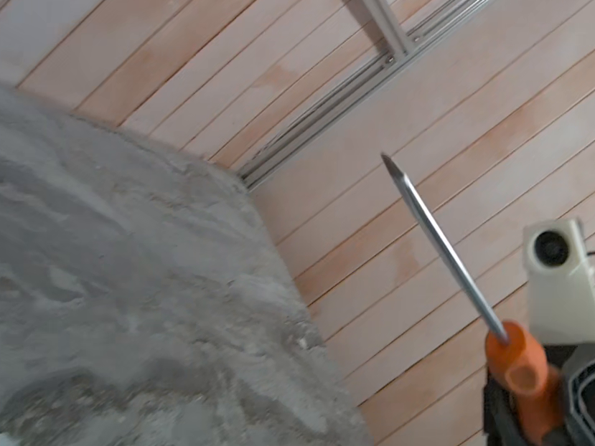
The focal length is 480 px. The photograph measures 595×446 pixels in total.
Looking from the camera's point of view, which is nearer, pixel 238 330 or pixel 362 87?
pixel 238 330

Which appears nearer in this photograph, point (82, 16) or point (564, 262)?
point (564, 262)

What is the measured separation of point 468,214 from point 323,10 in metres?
0.393

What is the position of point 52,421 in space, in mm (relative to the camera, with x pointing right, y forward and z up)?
(-164, 411, -130)

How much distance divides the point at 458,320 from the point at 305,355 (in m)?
0.259

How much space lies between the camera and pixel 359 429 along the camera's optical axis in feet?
2.450

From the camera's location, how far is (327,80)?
88.3 cm

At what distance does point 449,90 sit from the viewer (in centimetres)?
83.7

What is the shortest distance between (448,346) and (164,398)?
1.558ft

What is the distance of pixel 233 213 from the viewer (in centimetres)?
82.5

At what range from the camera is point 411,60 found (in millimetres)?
871

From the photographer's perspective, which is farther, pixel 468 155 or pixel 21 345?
pixel 468 155

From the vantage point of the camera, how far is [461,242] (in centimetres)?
80.3

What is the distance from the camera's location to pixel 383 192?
2.875ft

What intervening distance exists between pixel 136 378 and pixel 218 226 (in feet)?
0.994

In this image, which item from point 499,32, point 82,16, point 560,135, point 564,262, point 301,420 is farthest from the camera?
point 499,32

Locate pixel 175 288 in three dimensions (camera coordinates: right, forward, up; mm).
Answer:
(-126, 604, -67)

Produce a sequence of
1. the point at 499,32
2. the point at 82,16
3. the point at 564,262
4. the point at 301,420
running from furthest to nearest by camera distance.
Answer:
the point at 499,32, the point at 301,420, the point at 82,16, the point at 564,262

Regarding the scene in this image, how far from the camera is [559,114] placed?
0.747 meters

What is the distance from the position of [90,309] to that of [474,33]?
71.5 centimetres

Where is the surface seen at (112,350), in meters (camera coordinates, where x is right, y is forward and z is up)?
(-0.151, 0.487, -0.102)

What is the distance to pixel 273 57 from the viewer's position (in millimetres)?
776

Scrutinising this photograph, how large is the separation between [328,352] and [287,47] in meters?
0.459
